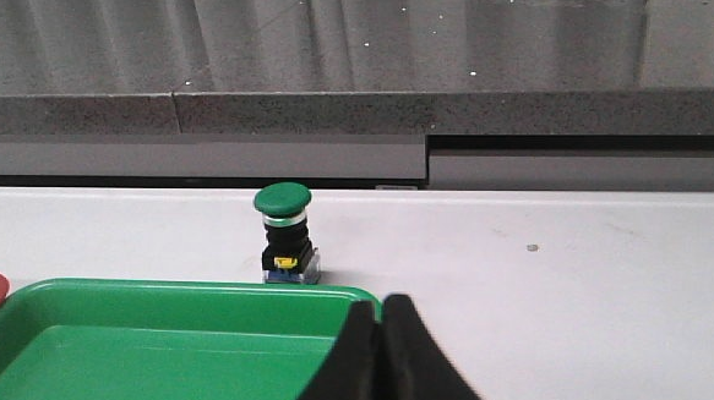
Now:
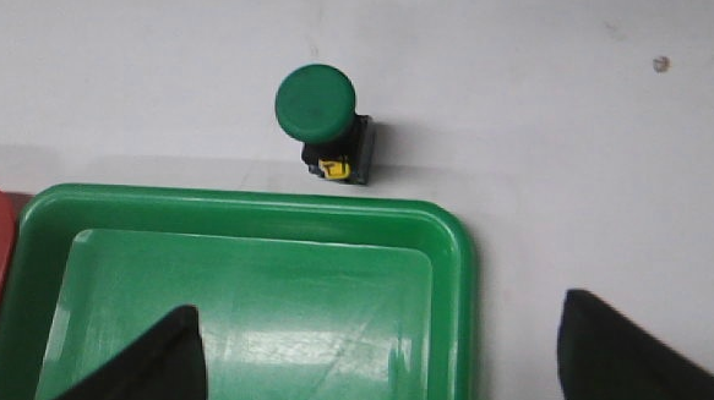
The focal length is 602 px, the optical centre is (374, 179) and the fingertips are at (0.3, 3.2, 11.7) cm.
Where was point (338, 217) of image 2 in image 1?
[278, 300]
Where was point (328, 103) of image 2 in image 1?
[291, 196]
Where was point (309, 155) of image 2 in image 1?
[268, 254]
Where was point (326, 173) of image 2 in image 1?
[278, 264]
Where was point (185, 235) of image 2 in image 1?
[143, 330]
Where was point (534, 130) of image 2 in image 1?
[441, 276]
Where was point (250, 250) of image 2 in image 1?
[199, 338]
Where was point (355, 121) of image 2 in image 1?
[307, 240]
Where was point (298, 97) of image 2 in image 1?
[271, 192]
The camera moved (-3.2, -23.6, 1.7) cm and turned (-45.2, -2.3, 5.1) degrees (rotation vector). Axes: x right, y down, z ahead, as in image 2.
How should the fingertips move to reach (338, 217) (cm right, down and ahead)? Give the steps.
Same point in image 1: (278, 300)
Lens distortion: small
With the camera's turn undone = (278, 300) rotated by (45.2, 2.3, -5.1) degrees = (278, -213)
Parallax in y = -213 - 217 = -430 px
Pixels from centre = -213 - 179 = -392 px
Depth = (focal length · move down - pixels from centre · move ahead) / parallax = (602 · (-23.6) - (-392) · 1.7) / (-430) = (-14207.2 - (-666.4)) / (-430) = -13540.8 / (-430) = 31.5 cm
Right of the camera = (x - centre x) · depth / focal length = (338 - 374) · 31.5 / 602 = -1.9 cm
Down from the camera = (y - centre y) · depth / focal length = (217 - 179) · 31.5 / 602 = 2.0 cm
From the fingertips = (right, down, depth) - fingertips = (-1.9, 2.0, 31.5) - (0.3, 3.2, 11.7) = (-2.2, -1.2, 19.8) cm
Between the fingers? no
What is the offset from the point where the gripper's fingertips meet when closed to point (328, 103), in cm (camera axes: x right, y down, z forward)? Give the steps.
Same point in image 1: (291, 196)
Lens distortion: small
With the camera's turn undone = (291, 196) rotated by (45.2, 2.3, -5.1) degrees = (266, -380)
Parallax in y = -380 - 103 = -483 px
Pixels from centre = -380 - 179 = -559 px
Depth = (focal length · move down - pixels from centre · move ahead) / parallax = (602 · (-23.6) - (-559) · 1.7) / (-483) = (-14207.2 - (-950.3)) / (-483) = -13256.9 / (-483) = 27.4 cm
Right of the camera = (x - centre x) · depth / focal length = (328 - 374) · 27.4 / 602 = -2.1 cm
Down from the camera = (y - centre y) · depth / focal length = (103 - 179) · 27.4 / 602 = -3.5 cm
From the fingertips = (right, down, depth) - fingertips = (-2.1, -3.5, 27.4) - (0.3, 3.2, 11.7) = (-2.4, -6.7, 15.7) cm
Between the fingers? no
